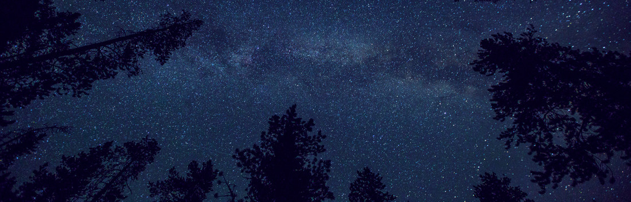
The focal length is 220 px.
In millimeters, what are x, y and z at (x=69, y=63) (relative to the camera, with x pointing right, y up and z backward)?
(-6521, 997, -5719)

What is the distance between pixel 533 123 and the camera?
5.93 metres

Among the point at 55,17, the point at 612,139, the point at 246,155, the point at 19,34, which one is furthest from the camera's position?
the point at 246,155

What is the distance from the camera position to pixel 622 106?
4.85 meters

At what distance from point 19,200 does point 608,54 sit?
633 inches

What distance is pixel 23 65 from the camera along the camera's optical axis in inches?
200

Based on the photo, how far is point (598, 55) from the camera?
17.1ft

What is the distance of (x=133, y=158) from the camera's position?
1141cm

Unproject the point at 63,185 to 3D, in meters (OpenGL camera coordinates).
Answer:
(-11.50, -3.86, -9.83)

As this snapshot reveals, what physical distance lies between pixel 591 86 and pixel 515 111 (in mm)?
1494

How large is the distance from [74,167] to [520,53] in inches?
729

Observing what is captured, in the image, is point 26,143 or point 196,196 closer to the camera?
point 26,143

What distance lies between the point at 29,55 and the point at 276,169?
8467 millimetres

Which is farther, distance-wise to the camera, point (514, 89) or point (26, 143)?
point (26, 143)

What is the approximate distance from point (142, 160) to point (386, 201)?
14.3 m

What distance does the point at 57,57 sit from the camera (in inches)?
213

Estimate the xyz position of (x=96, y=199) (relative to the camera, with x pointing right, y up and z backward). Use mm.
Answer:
(-10192, -4582, -10039)

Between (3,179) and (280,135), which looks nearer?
(3,179)

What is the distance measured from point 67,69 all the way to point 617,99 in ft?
43.9

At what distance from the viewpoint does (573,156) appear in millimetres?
5238

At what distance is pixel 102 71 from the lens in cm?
620

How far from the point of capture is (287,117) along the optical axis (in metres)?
11.3

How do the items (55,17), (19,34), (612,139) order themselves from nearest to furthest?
(612,139), (19,34), (55,17)
